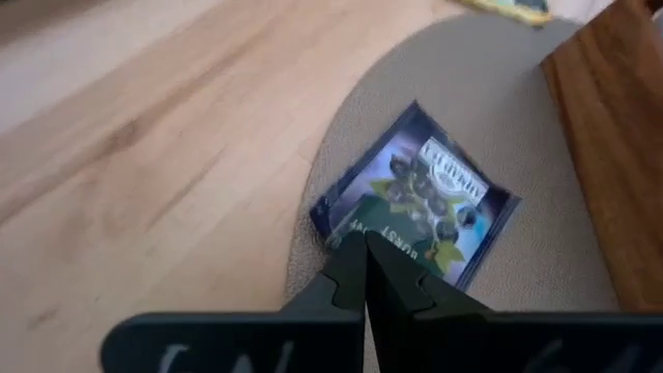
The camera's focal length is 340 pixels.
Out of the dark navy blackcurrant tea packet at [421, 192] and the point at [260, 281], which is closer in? The point at [260, 281]
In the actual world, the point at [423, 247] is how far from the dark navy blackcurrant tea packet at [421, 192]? Approx. 2.2 centimeters
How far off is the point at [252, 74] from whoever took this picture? Approx. 13.4 centimeters
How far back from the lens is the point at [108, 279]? Approx. 9.4 centimeters
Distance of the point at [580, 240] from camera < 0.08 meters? No
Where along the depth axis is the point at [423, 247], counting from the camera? Approx. 12.1 centimeters
